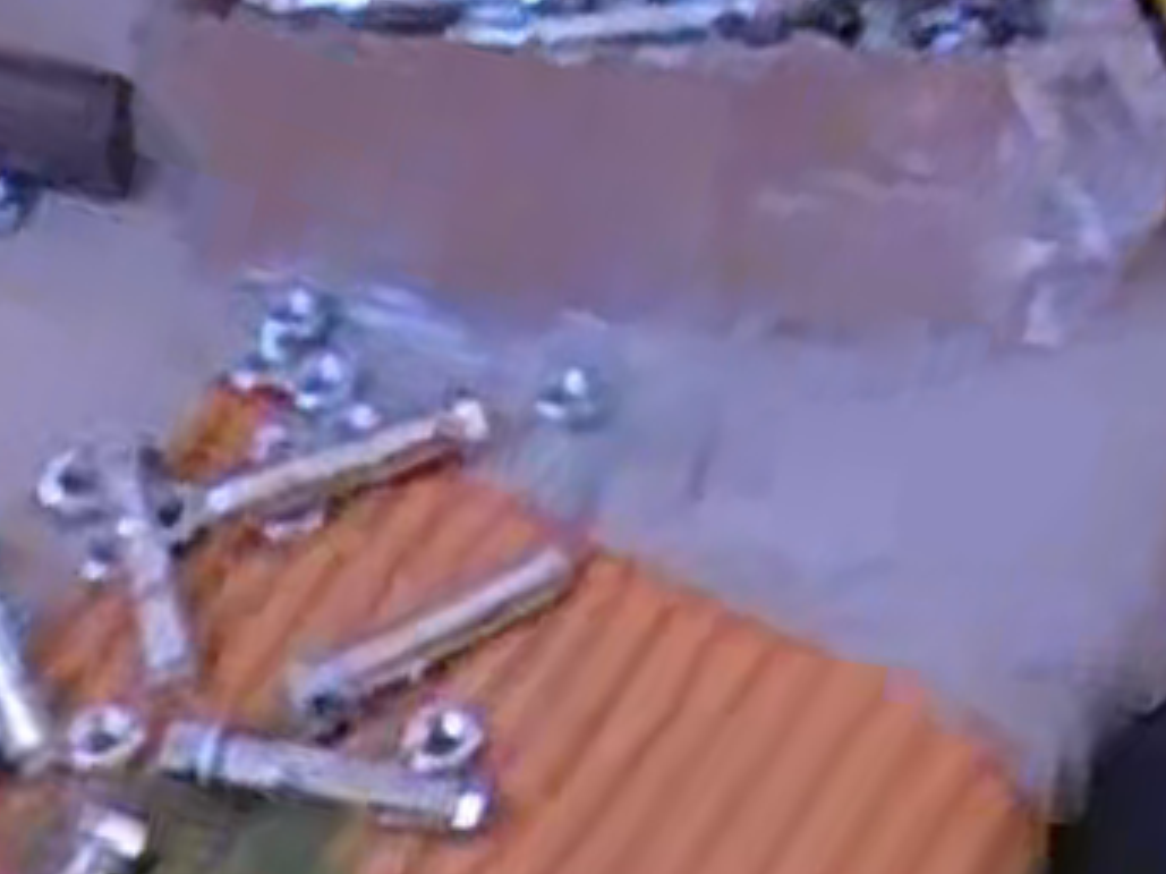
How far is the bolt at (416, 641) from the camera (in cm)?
46.2
